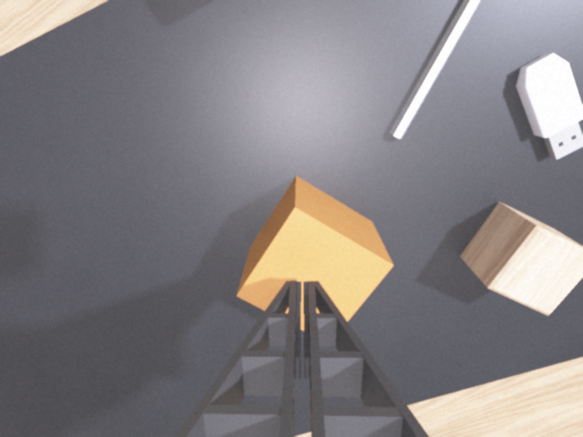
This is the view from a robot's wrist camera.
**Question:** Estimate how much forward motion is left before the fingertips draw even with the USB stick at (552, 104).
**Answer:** 1.7 in

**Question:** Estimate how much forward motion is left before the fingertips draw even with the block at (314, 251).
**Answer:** 0.4 in

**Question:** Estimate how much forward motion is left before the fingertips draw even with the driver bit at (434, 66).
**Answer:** 1.8 in

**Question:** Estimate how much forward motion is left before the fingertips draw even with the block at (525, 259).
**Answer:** 0.9 in

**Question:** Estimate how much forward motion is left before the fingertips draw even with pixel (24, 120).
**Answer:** 2.0 in

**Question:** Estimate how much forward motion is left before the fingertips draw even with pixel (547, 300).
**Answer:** 0.9 in

